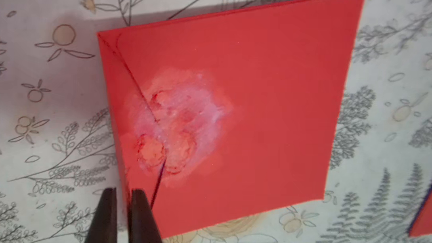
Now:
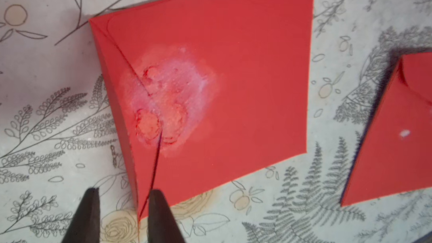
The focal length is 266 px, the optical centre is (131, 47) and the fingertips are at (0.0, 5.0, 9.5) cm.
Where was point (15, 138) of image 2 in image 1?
[62, 152]
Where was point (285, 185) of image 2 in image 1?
[343, 210]
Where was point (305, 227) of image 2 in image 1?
out of view
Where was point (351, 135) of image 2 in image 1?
[429, 162]
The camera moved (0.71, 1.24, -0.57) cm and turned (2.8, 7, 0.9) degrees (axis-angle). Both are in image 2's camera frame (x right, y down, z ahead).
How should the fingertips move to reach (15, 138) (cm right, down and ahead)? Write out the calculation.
Same point in image 1: (62, 152)
Lens distortion: small
Without the rotation = (62, 152) rotated by (-2.8, -7, -0.9) degrees = (26, 173)
Shift in y = 173 − 138 = 35 px
Pixels from centre = 173 − 47 = 126 px
Depth = (focal length × move down − pixels from centre × move ahead) / shift = (266 × 1.24 − 126 × (-0.57)) / 35 = (329.84 − (-71.82)) / 35 = 401.66 / 35 = 11.5 cm
Right of the camera ≈ -5.0 cm
Down from the camera ≈ 3.7 cm
Offset = (right, down, depth) − fingertips = (-5.0, 3.7, 11.5) − (0.0, 5.0, 9.5) = (-5.0, -1.3, 2.0) cm
If I closed now, would that point be between the fingertips? no
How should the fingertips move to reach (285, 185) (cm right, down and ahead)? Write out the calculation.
Same point in image 1: (343, 210)
Lens distortion: small
Without the rotation = (343, 210) rotated by (-2.8, -7, -0.9) degrees = (302, 211)
Shift in y = 211 − 185 = 26 px
Pixels from centre = 211 − 47 = 164 px
Depth = (focal length × move down − pixels from centre × move ahead) / shift = (266 × 1.24 − 164 × (-0.57)) / 26 = (329.84 − (-93.48)) / 26 = 423.32 / 26 = 16.3 cm
Right of the camera ≈ 9.5 cm
Down from the camera ≈ 7.9 cm
Offset = (right, down, depth) − fingertips = (9.5, 7.9, 16.3) − (0.0, 5.0, 9.5) = (9.5, 2.9, 6.8) cm
If I closed now, would that point be between the fingertips? no
